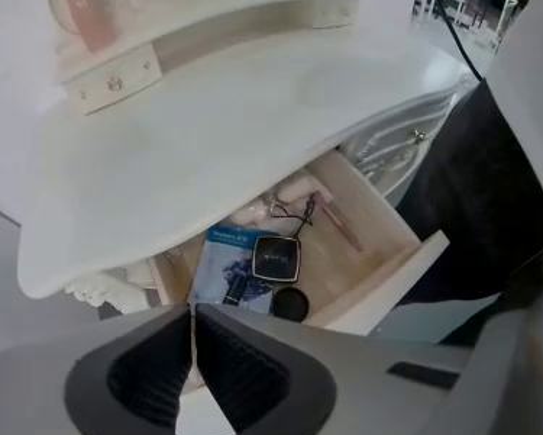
[request] Which object, point (177, 144) or point (155, 232), has more distance to the camera?
[reply] Point (177, 144)
[request] Taking depth into account, what's the distance between point (155, 232) and point (364, 164)? A rough figure will do.
[reply] 382 mm
[request] Distance between point (177, 144) and point (186, 110) please
A rough figure will do.
[reply] 72 mm
[request] I want to know how far point (307, 168) is from the camera. A rough figure will do.
[reply] 402 mm
[request] farther from camera: point (364, 164) or point (173, 270)?
[reply] Point (364, 164)
[request] Checking: how far is point (125, 226) from point (173, 270)? A rough figure will do.
[reply] 133 mm
[request] How far is point (186, 110) beyond point (125, 226) as seen from the camera? A rough figure will do.
[reply] 86 mm
